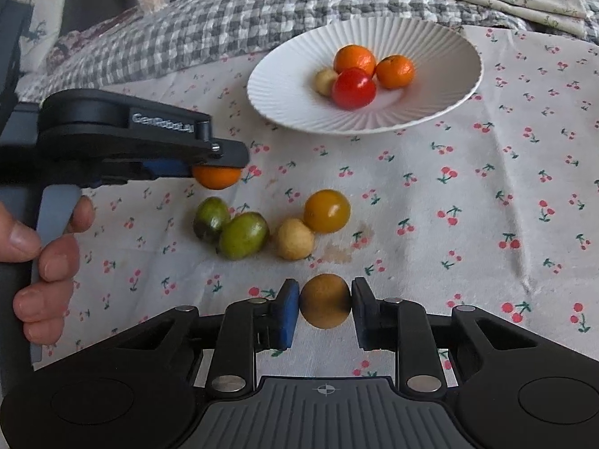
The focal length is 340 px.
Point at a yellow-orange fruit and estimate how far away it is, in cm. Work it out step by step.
Location: (327, 210)
Edge pixels: (304, 208), (350, 215)
Apparent size = sqrt((350 - 304)^2 + (215 - 208)^2) = 47 px
True size: about 2.9 cm
Depth = focal length * true size / apparent size = 340 * 2.9 / 47 = 21.0 cm
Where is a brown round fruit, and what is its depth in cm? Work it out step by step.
Location: (325, 307)
Edge pixels: (325, 273), (325, 329)
Apparent size = 329 - 273 = 56 px
True size: about 2.2 cm
Depth = focal length * true size / apparent size = 340 * 2.2 / 56 = 13.4 cm
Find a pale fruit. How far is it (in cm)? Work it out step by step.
Location: (295, 239)
Edge pixels: (294, 218), (294, 260)
Apparent size = 260 - 218 = 42 px
True size: about 2.7 cm
Depth = focal length * true size / apparent size = 340 * 2.7 / 42 = 21.9 cm
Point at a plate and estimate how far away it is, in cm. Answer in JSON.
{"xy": [281, 93], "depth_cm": 29.4}
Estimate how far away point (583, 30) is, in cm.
28.3
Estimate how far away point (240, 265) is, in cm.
21.8
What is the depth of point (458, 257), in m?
0.190
